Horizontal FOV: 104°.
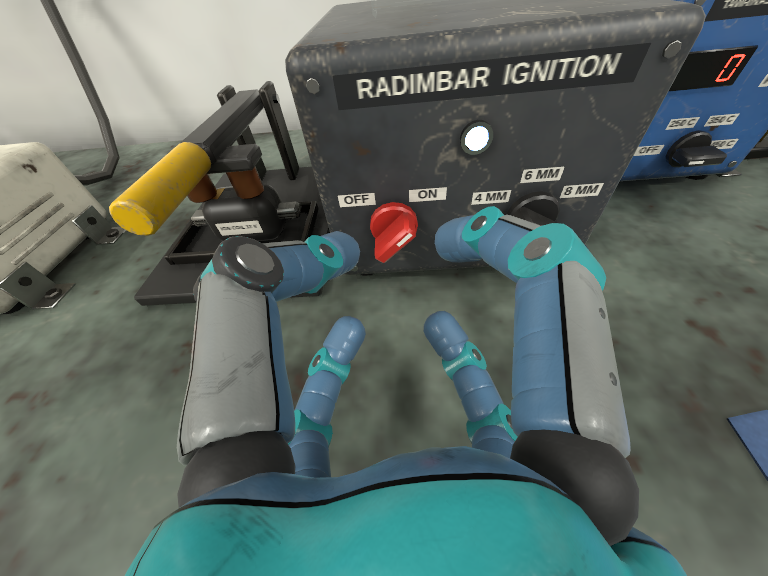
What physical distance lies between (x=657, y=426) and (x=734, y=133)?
0.892 ft

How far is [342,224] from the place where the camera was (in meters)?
0.193

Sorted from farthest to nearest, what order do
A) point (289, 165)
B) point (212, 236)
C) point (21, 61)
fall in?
point (21, 61) → point (289, 165) → point (212, 236)

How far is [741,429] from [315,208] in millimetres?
314

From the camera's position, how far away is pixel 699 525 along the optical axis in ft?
0.418

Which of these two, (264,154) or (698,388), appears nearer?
(698,388)

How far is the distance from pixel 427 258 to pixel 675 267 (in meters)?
0.187

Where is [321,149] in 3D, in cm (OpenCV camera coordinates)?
(-3.3, -7.3, 15.7)

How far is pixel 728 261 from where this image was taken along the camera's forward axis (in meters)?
0.222

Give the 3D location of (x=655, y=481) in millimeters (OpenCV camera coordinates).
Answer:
(127, 90, 139)

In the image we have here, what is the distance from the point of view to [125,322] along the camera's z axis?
233mm

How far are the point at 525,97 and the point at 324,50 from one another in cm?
9.4

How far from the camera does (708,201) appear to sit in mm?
270

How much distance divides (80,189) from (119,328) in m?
0.175

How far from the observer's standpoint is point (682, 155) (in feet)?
0.807

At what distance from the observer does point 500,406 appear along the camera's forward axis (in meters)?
0.110

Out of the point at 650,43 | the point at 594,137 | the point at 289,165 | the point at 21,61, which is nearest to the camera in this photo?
the point at 650,43

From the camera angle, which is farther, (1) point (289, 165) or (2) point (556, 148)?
(1) point (289, 165)

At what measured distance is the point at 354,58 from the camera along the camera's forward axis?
0.423 ft

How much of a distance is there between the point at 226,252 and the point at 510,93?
144 millimetres

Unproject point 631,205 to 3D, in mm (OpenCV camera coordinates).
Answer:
(229, -76, 276)

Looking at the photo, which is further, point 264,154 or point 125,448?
point 264,154

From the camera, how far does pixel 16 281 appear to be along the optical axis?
24.1 cm
